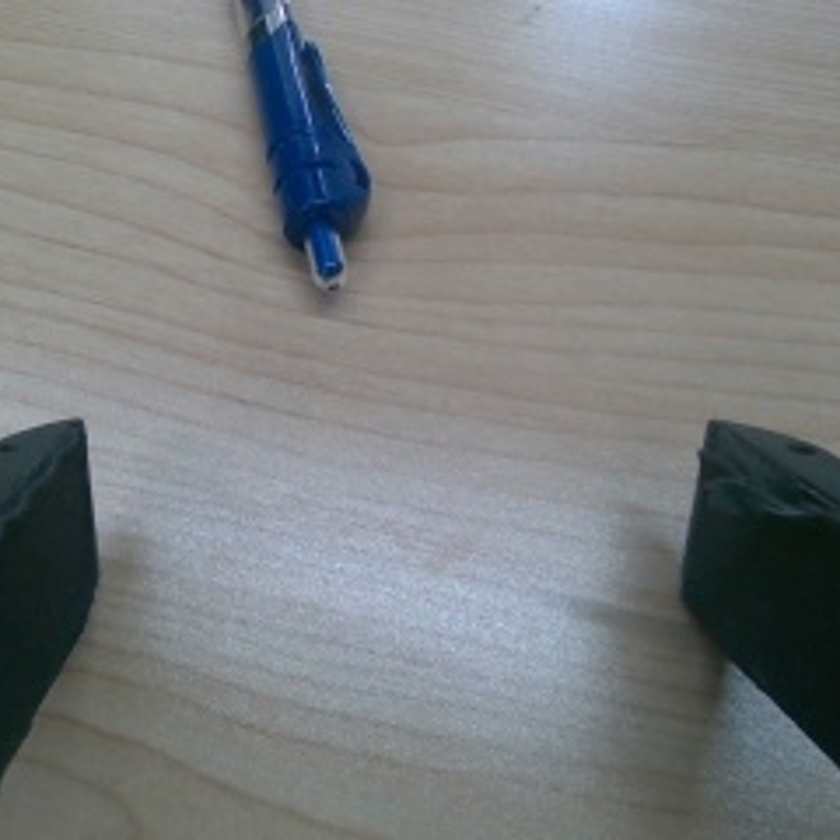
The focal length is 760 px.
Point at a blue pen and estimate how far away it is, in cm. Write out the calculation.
Position in the image: (306, 148)
Edges: (267, 150), (349, 130)
Size in the image = √((349 - 267)² + (150 - 130)²) = 84 px
True size ≈ 1.5 cm
Distance = focal length × true size / size in the image = 760 × 1.5 / 84 = 13.6 cm
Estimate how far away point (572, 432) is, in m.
0.11
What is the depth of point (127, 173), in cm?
13.9
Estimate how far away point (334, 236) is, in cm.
12.3
